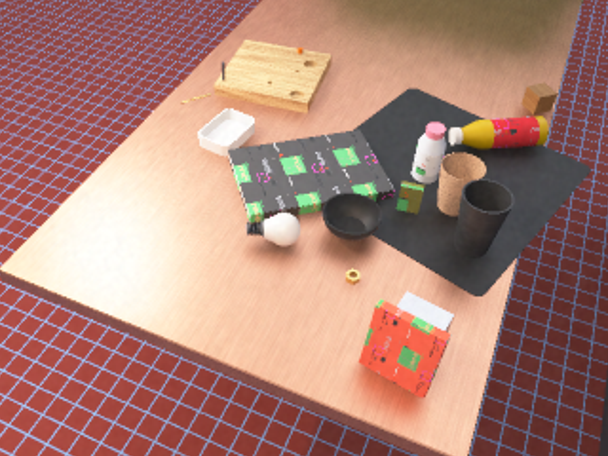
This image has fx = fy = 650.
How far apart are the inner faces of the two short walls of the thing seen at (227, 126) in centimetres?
9.3 cm
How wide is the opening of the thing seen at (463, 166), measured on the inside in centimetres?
6.4 cm
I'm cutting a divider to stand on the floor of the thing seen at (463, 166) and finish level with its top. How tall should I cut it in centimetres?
7.8 cm
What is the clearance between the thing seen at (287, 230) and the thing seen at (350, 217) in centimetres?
3.7 cm
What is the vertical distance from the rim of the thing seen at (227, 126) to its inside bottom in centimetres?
2.2 cm
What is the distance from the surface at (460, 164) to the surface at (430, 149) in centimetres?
5.3 cm
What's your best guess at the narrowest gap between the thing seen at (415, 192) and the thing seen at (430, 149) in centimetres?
6.6 cm
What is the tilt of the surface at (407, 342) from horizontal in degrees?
79°
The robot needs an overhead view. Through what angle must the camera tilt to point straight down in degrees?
44°
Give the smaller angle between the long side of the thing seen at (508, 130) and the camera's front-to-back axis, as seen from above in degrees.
78°
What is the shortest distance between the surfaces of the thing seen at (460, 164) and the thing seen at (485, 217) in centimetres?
2.1 cm
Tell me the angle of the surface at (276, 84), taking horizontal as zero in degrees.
0°
